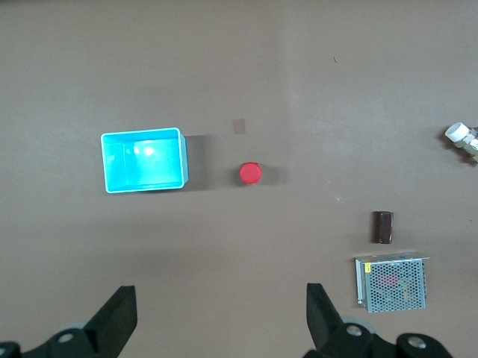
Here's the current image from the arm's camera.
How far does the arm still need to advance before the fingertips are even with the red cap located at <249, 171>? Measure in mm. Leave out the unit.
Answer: 350
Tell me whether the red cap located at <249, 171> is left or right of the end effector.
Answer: right
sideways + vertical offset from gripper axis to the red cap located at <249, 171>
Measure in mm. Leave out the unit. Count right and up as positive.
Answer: [25, 50]
